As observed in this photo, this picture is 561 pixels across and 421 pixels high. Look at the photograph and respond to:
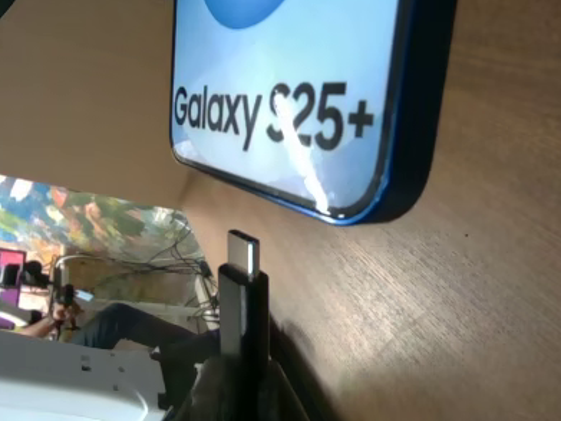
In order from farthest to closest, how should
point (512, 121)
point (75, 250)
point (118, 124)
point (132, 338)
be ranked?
point (75, 250), point (132, 338), point (118, 124), point (512, 121)

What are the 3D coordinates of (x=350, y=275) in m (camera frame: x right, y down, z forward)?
(0.067, 0.062, 0.453)

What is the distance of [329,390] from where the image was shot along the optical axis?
0.45 m

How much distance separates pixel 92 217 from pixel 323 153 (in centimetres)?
251.7

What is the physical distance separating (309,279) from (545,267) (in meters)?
0.25

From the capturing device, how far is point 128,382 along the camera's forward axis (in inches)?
13.97

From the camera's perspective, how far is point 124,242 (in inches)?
98.08

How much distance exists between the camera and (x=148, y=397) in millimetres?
355

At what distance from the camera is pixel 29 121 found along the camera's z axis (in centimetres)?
72.0

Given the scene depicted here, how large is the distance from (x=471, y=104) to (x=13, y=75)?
644 millimetres

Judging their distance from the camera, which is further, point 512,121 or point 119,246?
point 119,246

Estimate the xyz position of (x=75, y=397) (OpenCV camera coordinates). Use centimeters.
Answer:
(-14.6, 13.3, 32.1)

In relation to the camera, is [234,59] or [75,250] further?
[75,250]

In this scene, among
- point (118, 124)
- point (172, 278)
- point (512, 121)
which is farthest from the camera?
point (172, 278)

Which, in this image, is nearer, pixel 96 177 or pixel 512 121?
pixel 512 121

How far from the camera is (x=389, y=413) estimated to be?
382 millimetres

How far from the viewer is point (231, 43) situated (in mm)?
84

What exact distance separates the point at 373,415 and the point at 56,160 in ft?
2.13

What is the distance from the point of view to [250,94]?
3.10 inches

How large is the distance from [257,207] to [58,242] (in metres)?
2.07

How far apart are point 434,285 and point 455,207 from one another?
0.06 metres

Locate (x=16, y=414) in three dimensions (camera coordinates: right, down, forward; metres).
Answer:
(-0.182, 0.141, 0.308)

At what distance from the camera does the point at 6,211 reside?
219.9 cm
